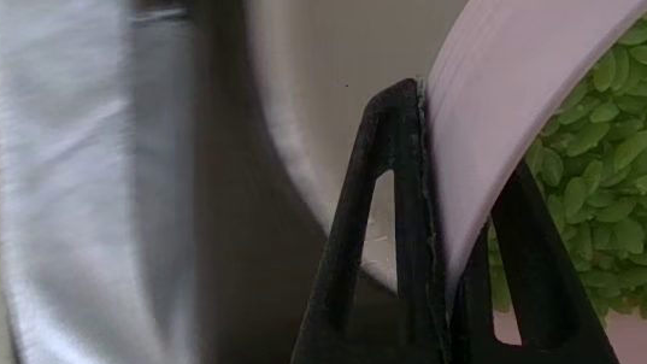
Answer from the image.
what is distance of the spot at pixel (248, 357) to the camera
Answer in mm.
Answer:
The depth is 240mm.
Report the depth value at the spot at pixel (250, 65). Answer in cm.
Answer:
The camera is 22.2cm from the spot at pixel (250, 65).
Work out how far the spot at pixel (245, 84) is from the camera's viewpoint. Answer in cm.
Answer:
I'd say 22.4cm.
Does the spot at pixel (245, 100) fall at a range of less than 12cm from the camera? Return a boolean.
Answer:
False
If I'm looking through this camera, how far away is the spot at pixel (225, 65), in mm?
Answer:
It's about 221mm away.
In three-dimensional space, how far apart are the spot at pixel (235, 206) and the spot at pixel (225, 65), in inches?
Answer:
It comes to 1.6in.
